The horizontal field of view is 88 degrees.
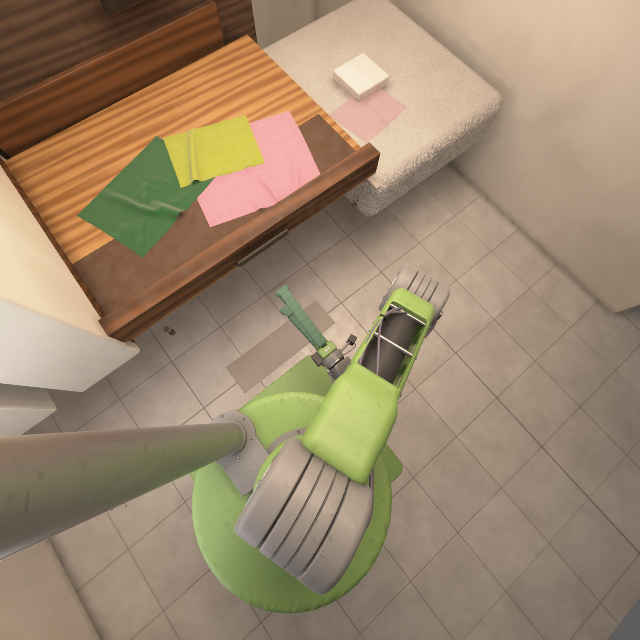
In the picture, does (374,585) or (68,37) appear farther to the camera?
(374,585)

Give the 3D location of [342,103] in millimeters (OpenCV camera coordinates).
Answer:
(100, -958, 1472)

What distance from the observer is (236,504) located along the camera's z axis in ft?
1.83

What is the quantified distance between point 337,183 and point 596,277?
1617 mm

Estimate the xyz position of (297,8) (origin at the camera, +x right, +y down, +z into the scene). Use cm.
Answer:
(-14.6, -202.3, 216.1)

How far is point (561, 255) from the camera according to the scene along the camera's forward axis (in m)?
1.89

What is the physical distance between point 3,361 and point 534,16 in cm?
212.7

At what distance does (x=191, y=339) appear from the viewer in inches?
69.55

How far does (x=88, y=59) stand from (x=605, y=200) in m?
2.19

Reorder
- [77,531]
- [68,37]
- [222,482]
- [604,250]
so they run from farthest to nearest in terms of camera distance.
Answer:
[604,250], [77,531], [68,37], [222,482]

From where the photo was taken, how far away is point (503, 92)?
1.61 meters

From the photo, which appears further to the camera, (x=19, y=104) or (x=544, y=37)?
(x=544, y=37)

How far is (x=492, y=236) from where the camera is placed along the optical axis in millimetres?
1987

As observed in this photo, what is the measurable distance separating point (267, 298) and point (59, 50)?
1213 millimetres

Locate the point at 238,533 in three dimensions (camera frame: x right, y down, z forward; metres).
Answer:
(-0.089, 0.233, 0.363)

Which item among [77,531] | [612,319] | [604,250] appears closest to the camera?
[77,531]

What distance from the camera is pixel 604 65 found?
4.131 feet

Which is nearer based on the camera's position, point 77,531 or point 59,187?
point 59,187

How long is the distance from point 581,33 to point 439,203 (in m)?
0.90

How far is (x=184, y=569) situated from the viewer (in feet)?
4.84

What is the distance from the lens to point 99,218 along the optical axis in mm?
1146

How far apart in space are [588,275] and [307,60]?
1.84m

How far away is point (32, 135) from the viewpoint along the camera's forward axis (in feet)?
3.99
